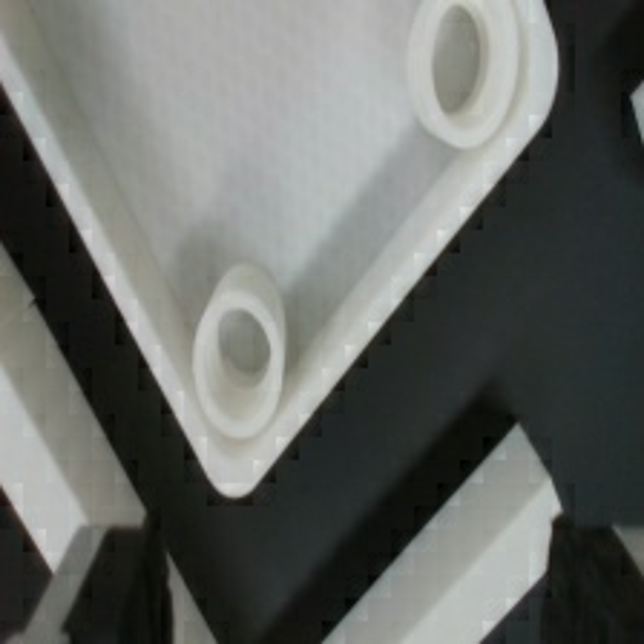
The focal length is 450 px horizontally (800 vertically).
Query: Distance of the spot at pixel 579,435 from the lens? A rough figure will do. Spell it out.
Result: Twenty-one centimetres.
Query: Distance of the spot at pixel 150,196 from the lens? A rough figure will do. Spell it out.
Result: Eighteen centimetres.
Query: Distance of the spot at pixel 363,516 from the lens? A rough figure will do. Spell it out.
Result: Twenty-one centimetres.
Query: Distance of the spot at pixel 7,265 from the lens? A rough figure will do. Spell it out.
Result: Eighteen centimetres.
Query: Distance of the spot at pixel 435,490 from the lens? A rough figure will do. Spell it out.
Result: Twenty-one centimetres.
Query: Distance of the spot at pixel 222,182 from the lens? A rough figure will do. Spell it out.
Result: Eighteen centimetres.
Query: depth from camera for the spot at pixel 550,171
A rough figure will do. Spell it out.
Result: Nineteen centimetres.
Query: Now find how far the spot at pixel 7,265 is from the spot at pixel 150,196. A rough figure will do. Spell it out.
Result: Six centimetres.
